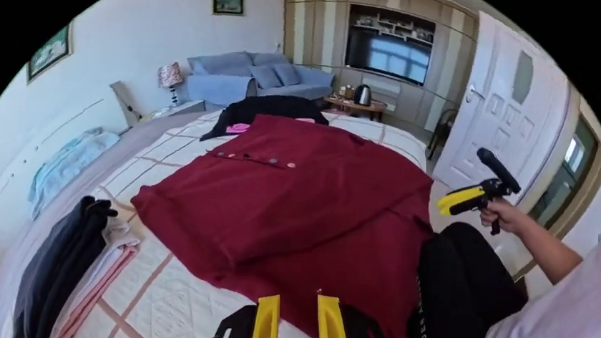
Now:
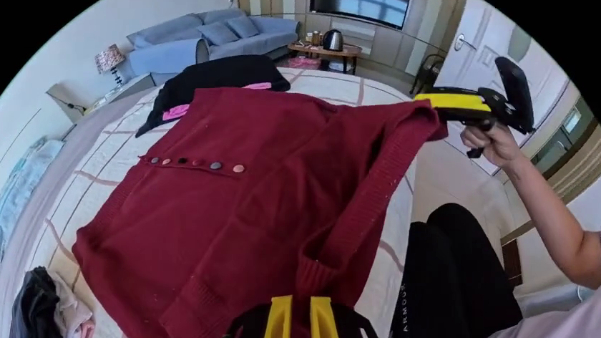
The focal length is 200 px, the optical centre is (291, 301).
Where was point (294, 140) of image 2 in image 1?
[332, 155]
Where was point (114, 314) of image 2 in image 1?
[165, 239]
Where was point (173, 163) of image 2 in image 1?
[237, 156]
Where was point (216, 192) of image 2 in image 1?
[273, 175]
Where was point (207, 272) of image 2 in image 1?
[264, 212]
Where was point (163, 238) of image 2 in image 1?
[226, 196]
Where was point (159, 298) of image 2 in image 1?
[216, 229]
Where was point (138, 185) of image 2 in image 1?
[205, 166]
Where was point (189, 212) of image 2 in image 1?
[251, 184]
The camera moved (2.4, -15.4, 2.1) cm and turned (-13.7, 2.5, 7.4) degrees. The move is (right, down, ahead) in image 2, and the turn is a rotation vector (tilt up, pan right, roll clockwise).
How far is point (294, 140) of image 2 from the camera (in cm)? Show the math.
In image 1: (332, 155)
Lens distortion: too large to triangulate
Depth ≈ 27.1 cm
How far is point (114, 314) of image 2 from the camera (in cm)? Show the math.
In image 1: (165, 239)
Lens distortion: too large to triangulate
Depth ≈ 21.7 cm
